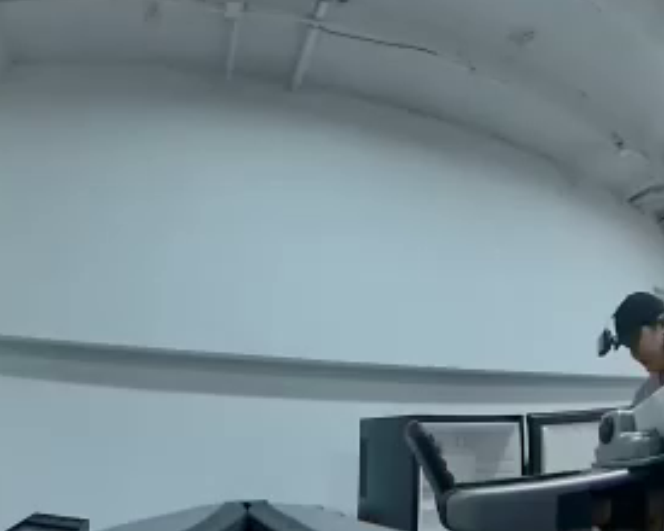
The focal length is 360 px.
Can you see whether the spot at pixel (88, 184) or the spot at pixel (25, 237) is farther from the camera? The spot at pixel (88, 184)
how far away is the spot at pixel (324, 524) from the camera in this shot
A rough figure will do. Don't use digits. Eight centimetres
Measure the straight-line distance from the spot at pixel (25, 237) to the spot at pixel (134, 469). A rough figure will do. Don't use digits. One hundred twelve centimetres
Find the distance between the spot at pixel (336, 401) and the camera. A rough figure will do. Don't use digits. One hundred sixty centimetres
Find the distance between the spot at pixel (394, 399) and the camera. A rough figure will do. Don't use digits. One hundred seventy-two centimetres
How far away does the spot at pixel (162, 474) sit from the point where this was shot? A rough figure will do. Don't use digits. One hundred twenty centimetres
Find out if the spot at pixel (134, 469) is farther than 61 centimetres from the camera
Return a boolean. True
